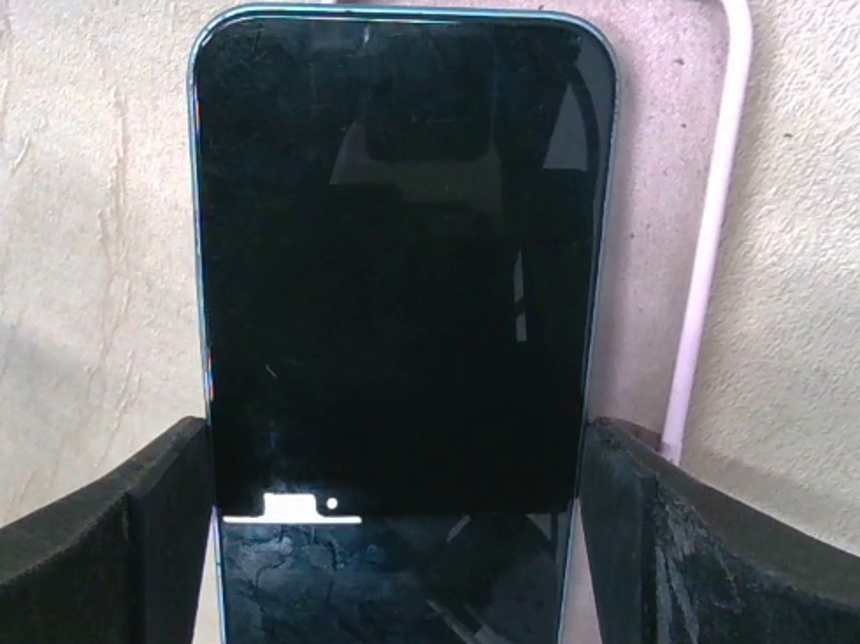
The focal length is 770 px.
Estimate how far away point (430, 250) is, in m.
0.132
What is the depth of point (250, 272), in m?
0.133
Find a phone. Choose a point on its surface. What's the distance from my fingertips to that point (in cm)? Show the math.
Where the fingertips would meet: at (399, 434), depth ≈ 15.0 cm
Phone: at (401, 128), depth ≈ 12.6 cm
Ahead = object depth − fingertip depth = 12.6 − 15.0 = -2.4 cm
Right of the fingertips ≈ 0.1 cm
Down from the fingertips ≈ -5.3 cm
Distance = √(ahead² + right² + down²) = √((-2.4)² + 0.1² + (-5.3)²) = 5.8 cm
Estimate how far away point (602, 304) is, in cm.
14.8
